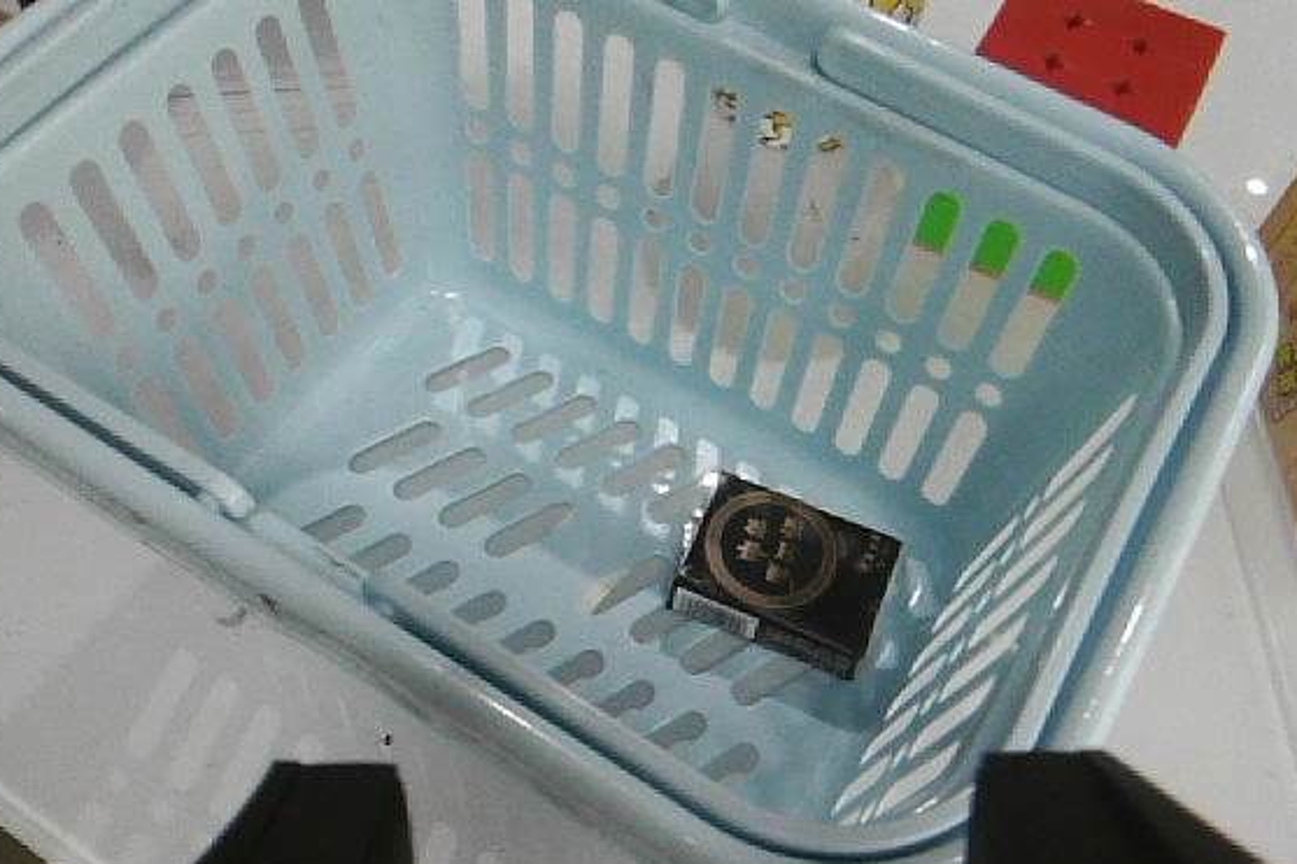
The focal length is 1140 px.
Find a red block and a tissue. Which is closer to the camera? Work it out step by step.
Red block: pixel (1097, 57), depth ≈ 46.6 cm
Tissue: pixel (788, 571), depth ≈ 41.0 cm
Comparison: 41.0 < 46.6
Closer to the camera: tissue
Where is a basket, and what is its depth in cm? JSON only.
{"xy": [140, 466], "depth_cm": 24.9}
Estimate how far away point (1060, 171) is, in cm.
31.4
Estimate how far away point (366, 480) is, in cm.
44.6
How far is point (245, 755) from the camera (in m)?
0.402
